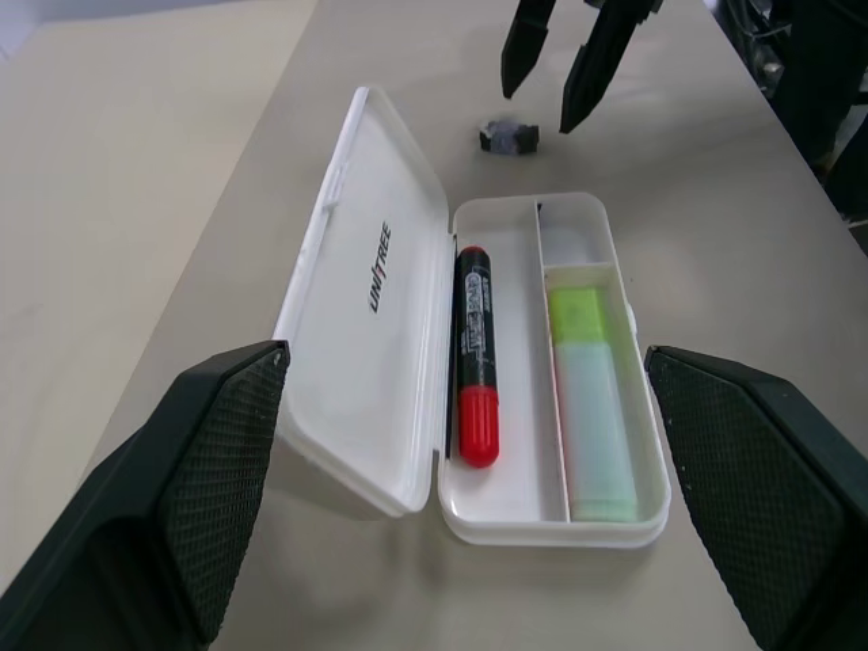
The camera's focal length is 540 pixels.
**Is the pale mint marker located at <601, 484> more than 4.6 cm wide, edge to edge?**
No

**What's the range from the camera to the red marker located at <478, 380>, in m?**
About 0.226 m

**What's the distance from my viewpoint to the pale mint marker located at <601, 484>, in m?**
About 0.204 m

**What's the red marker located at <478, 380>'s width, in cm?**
About 1.6 cm

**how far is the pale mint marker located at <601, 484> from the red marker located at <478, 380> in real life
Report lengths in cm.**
About 6.3 cm

